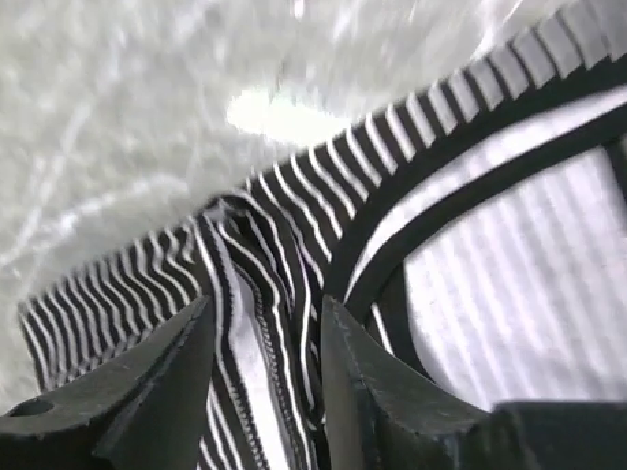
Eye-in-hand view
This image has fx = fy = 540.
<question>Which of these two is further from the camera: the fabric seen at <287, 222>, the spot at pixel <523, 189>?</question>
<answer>fabric seen at <287, 222></answer>
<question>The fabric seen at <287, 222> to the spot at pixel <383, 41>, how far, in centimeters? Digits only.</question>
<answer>9.4</answer>
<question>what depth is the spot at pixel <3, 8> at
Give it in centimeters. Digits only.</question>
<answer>34.4</answer>
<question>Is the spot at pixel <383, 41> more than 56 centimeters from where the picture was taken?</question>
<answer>No.</answer>
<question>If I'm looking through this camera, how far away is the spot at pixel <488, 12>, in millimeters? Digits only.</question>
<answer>229</answer>
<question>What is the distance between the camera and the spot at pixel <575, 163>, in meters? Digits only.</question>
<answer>0.216</answer>
